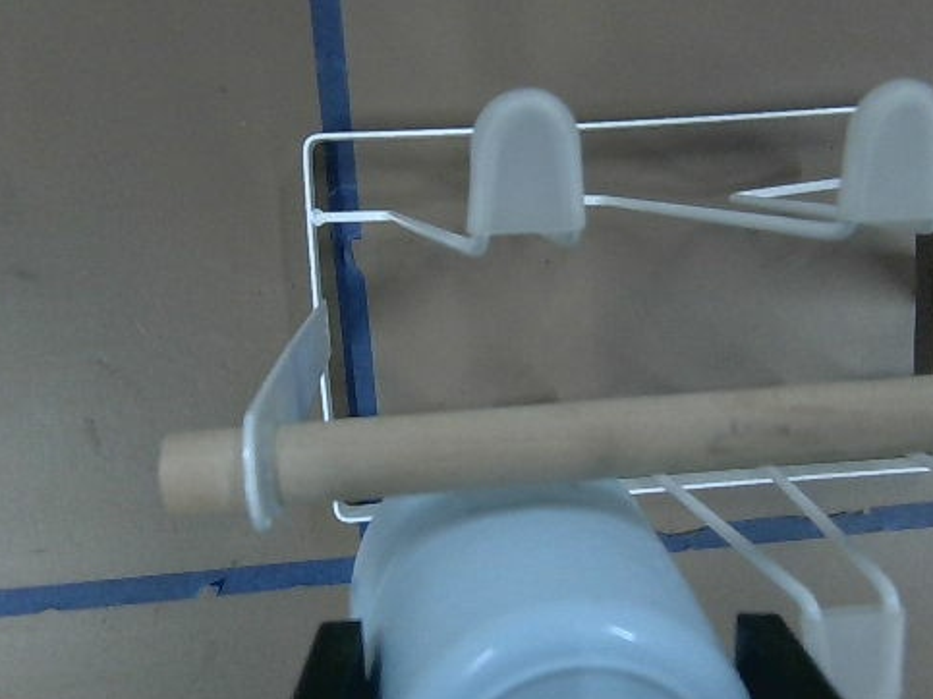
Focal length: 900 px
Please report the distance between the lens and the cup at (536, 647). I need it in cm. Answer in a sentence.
Looking through the camera, the cup at (536, 647) is about 13.3 cm away.

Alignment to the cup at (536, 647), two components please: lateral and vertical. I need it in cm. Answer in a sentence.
Aligning the claw with the cup at (536, 647) in the gripper's frame takes 0.4 cm left and 1.4 cm up.

